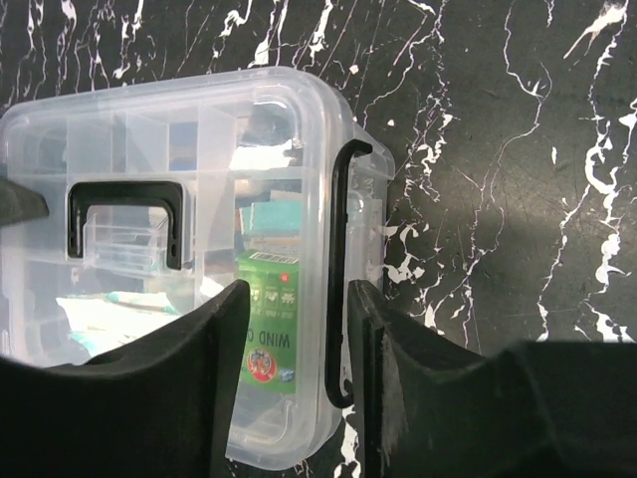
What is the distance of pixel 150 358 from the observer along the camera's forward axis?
7.3cm

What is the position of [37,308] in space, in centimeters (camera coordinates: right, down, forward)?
(-16.8, 3.9, 23.1)

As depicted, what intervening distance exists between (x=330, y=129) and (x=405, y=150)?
0.424 feet

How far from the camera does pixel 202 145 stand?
17.0cm

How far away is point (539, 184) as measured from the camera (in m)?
0.233

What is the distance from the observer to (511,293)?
242 millimetres

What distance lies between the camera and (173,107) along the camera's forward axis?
0.176 metres

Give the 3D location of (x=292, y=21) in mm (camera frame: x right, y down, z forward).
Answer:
(-21, -168, 295)

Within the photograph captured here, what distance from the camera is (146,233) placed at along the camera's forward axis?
0.184m

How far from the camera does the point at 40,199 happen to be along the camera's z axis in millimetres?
208

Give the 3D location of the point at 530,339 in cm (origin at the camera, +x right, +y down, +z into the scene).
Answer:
(13.3, 6.0, 24.3)

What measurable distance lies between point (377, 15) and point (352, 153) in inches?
6.71

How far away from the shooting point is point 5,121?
0.229 m

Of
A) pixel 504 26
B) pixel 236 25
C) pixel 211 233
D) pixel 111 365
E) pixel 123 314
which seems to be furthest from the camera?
pixel 236 25

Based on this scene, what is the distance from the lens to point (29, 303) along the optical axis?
0.232 m

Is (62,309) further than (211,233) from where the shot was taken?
Yes

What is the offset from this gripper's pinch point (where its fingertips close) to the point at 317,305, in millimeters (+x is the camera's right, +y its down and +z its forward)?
(7, 8, 5)

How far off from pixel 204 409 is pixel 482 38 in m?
0.260

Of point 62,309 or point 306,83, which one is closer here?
point 306,83

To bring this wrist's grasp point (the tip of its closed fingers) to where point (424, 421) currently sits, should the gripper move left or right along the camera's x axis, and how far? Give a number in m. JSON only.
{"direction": "right", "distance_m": 0.024}

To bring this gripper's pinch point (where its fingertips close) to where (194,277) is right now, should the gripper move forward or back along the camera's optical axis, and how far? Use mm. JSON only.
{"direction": "forward", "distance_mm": 25}

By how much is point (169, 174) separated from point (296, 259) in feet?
0.237

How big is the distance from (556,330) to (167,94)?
0.819 ft

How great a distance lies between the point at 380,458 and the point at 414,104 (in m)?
0.227

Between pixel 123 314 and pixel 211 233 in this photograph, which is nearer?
pixel 211 233

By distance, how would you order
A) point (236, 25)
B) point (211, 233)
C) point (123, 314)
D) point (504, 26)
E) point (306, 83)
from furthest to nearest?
point (236, 25), point (504, 26), point (123, 314), point (211, 233), point (306, 83)

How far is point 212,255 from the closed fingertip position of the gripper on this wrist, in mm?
46
